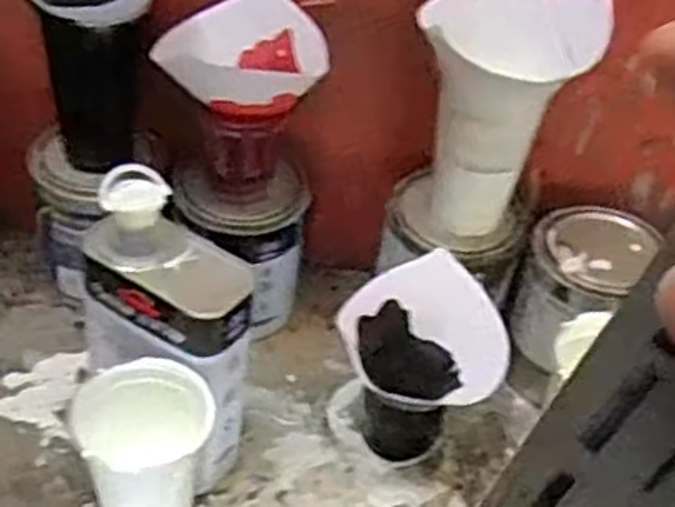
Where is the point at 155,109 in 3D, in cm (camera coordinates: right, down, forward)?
(-14.2, -11.2, 76.2)

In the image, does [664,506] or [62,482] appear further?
[62,482]

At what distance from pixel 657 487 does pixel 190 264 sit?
473 mm

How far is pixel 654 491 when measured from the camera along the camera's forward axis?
190 millimetres

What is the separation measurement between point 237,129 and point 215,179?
0.068 meters

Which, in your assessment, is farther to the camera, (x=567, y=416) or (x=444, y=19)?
(x=444, y=19)

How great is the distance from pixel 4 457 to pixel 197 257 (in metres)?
0.224

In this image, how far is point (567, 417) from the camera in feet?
0.634

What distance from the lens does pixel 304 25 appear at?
2.291 feet

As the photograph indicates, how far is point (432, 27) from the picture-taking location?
617mm

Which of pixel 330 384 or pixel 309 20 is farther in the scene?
pixel 330 384

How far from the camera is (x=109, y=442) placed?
0.577 m

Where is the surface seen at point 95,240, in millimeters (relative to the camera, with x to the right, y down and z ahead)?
(-154, -8, 619)

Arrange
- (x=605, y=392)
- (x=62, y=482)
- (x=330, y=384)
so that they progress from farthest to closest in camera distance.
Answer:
(x=330, y=384) > (x=62, y=482) > (x=605, y=392)

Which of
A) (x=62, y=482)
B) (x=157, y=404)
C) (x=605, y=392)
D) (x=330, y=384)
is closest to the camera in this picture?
(x=605, y=392)

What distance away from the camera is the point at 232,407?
67.7cm

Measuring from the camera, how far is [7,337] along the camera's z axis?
79.7 centimetres

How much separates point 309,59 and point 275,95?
0.053m

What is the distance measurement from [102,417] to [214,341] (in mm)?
82

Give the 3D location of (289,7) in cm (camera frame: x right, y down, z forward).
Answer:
(-3.5, -17.4, 70.0)

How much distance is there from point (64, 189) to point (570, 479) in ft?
2.027

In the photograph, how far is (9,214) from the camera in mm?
879

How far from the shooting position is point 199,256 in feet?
2.086
